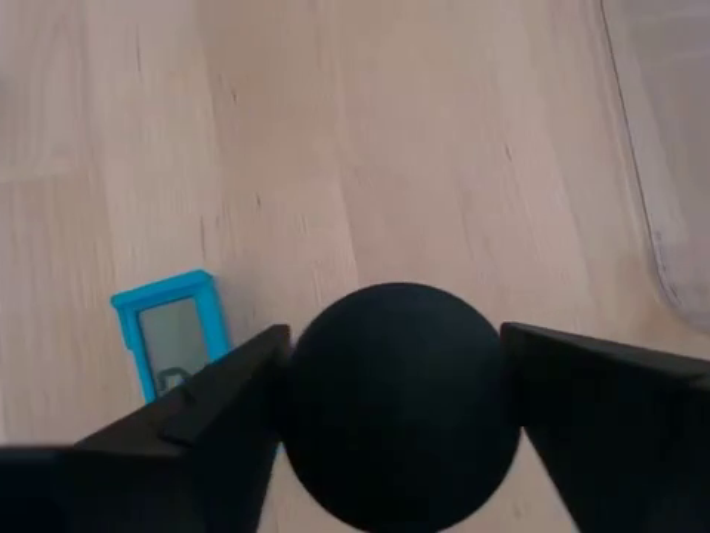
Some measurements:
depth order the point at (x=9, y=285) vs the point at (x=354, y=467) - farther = point at (x=9, y=285)
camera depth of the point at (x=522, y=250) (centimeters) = 19.8
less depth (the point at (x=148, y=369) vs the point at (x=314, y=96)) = point at (x=148, y=369)
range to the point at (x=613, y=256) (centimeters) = 19.9
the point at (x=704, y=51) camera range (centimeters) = 21.4
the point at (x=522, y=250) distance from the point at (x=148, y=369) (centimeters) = 15.1
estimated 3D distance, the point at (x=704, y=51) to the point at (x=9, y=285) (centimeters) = 31.2
